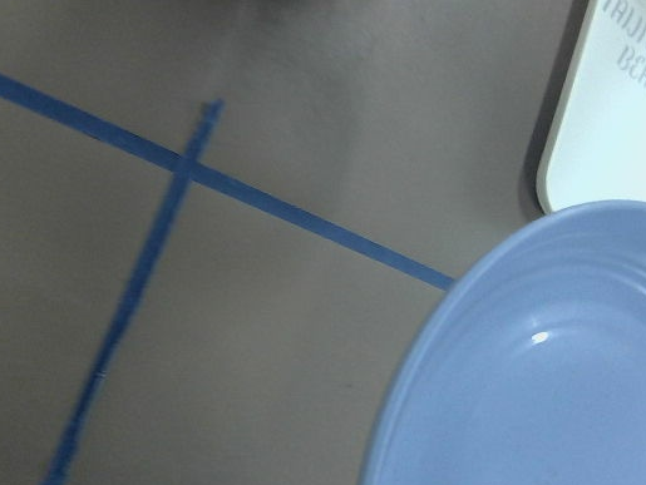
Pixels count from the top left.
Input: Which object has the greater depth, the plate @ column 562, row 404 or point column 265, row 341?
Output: Point column 265, row 341 is further away.
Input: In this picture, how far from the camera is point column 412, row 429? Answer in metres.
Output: Estimated at 0.18 m.
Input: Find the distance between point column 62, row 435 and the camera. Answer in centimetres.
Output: It's 28 cm away.
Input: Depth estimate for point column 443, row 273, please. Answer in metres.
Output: 0.39 m from the camera.
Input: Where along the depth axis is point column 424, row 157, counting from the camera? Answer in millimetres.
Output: About 380 mm from the camera.
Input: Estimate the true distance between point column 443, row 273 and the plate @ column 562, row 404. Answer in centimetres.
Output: ~19 cm
